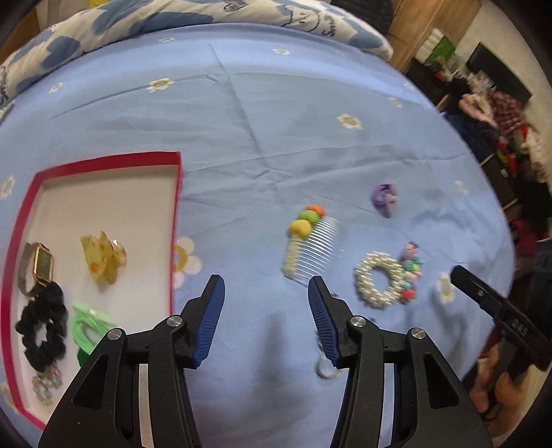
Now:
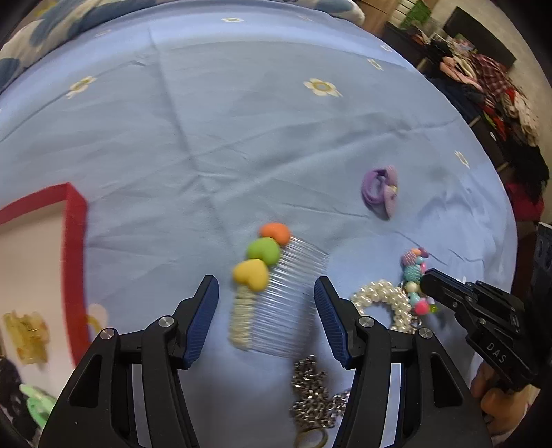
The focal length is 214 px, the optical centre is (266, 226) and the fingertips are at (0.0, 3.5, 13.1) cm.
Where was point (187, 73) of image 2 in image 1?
[254, 97]
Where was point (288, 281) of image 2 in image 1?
[322, 238]
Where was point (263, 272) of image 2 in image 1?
[308, 227]
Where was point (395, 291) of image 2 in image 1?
[392, 260]
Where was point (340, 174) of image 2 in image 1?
[357, 184]
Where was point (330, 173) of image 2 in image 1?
[350, 182]
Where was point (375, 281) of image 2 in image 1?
[377, 251]
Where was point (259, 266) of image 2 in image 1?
[306, 223]
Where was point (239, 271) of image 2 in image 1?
[294, 224]
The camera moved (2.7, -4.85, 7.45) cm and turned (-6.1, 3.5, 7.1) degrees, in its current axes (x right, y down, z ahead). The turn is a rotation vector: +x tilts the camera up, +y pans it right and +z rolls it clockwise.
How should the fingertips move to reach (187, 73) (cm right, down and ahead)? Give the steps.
In image 1: (254, 97)
Lens distortion: too large to triangulate
Depth ≈ 18.5 cm
Right of the camera ≈ -8.9 cm
Down from the camera ≈ -17.5 cm
From the fingertips = (right, down, depth) - fingertips = (-8.9, -17.5, 18.5) - (0.0, 3.5, 13.1) = (-8.9, -21.0, 5.4) cm
Would the fingertips close on that exact spot? no
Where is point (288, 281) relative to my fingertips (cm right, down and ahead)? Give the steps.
In image 1: (322, 238)
Lens distortion: small
Without the rotation = (322, 238) rotated by (6.1, -3.5, -7.1) degrees = (308, 209)
Parallax in y = 209 - 281 = -72 px
Pixels from centre = 209 - 226 = -17 px
Depth = (focal length * move down - pixels from centre * move ahead) / parallax = (214 * (-4.85) - (-17) * 7.45) / (-72) = (-1037.9 - (-126.65)) / (-72) = -911.25 / (-72) = 12.7 cm
Right of the camera = (x - centre x) * depth / focal length = (288 - 266) * 12.7 / 214 = 1.3 cm
Down from the camera = (y - centre y) * depth / focal length = (281 - 226) * 12.7 / 214 = 3.3 cm
From the fingertips = (right, down, depth) - fingertips = (1.3, 3.3, 12.7) - (0.0, 3.5, 13.1) = (1.3, -0.2, -0.4) cm
Would the fingertips close on that exact spot? yes
